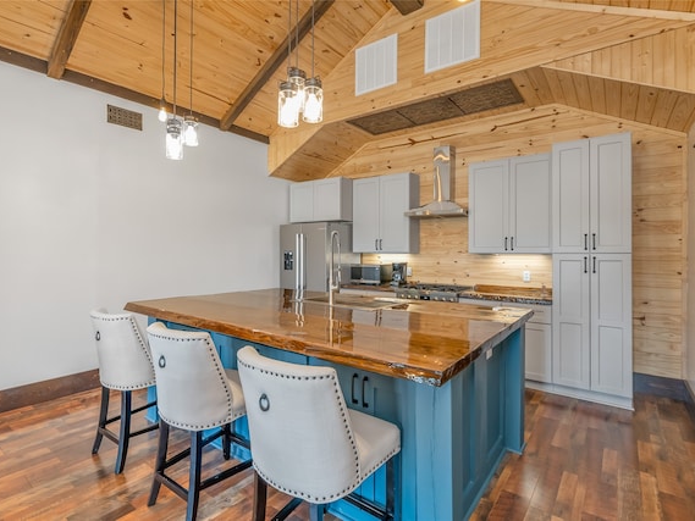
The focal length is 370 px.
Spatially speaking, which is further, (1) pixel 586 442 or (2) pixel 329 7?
(2) pixel 329 7

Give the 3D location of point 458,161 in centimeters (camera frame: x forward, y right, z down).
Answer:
(463, 136, -122)

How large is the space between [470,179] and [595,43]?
158 cm

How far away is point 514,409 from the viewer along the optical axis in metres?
2.40

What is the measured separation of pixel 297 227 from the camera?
5.37 metres

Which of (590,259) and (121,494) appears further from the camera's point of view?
(590,259)

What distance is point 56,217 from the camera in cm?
342

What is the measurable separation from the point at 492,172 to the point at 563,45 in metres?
1.28

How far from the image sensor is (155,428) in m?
2.47

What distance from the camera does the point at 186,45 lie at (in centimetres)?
363

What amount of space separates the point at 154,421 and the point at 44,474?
0.70 metres

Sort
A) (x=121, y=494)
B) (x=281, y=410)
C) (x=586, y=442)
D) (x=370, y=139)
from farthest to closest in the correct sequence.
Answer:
(x=370, y=139) > (x=586, y=442) > (x=121, y=494) > (x=281, y=410)

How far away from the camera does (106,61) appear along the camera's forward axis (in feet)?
11.6

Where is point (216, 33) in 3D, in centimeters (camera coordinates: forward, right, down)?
(362, -127, -220)

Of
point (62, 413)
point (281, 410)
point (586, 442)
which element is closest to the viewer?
point (281, 410)

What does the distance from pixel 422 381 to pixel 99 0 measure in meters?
3.84

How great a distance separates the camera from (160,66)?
12.3ft

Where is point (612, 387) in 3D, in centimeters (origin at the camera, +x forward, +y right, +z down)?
(321, 225, 108)

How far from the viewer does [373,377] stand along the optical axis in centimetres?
172

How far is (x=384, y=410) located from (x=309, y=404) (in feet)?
1.98

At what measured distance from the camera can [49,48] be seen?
3.26 metres

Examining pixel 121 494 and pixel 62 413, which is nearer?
pixel 121 494

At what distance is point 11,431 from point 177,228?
2341mm
